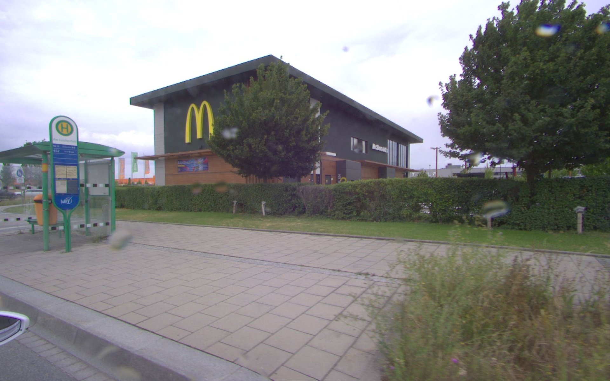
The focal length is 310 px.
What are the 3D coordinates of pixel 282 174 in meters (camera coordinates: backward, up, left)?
(-14.46, 0.99, 1.04)

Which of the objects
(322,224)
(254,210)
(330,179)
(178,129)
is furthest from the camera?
(330,179)

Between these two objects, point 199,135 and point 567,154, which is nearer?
point 567,154

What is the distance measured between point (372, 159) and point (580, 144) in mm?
31786

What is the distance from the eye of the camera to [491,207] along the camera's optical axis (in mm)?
8945

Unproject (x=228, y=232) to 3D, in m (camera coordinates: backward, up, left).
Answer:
(-9.20, -1.02, 2.26)

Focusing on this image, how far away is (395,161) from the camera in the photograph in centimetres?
4675

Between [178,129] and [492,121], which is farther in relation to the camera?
[178,129]

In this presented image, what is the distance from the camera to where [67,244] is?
26.3 feet

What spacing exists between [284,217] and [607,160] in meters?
9.69

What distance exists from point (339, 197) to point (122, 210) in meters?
13.9

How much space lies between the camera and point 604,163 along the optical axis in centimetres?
775

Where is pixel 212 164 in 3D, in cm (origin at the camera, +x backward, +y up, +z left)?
(-2457, 241, 731)

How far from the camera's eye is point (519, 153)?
7174mm

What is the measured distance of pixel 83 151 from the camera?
7.73 m

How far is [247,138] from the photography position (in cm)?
1255

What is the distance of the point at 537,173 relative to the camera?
29.3 ft

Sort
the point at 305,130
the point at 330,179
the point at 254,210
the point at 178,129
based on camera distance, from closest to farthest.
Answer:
the point at 305,130, the point at 254,210, the point at 178,129, the point at 330,179

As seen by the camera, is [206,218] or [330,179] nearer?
[206,218]

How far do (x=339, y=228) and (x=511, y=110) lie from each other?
200 inches

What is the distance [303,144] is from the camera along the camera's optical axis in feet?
43.2

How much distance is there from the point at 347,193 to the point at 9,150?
9.98 m

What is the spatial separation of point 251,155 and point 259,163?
0.63 meters
